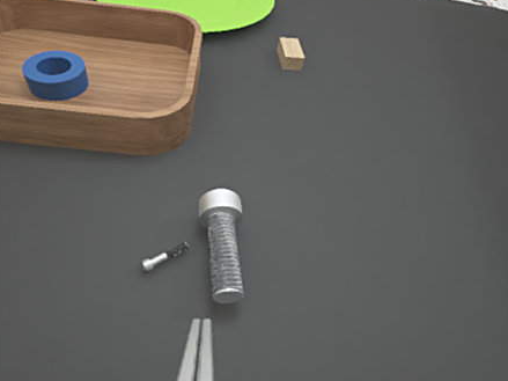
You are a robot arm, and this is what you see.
How far is it, along the gripper's heading, from the fingertips to the roll of tape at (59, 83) (mm)?
Answer: 204
Do we move right or left to line up with pixel (81, 254)?
Answer: left
Distance the end effector must still advance to draw level with the block (mm)?
Answer: 309
fingertips—the tray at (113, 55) distance (mm)?
Answer: 345
Find the distance between the bolt at (222, 242) and the camera. Use mm.
Answer: 229
How far is the fingertip position from the bolt at (162, 257) (mm)?
Answer: 83
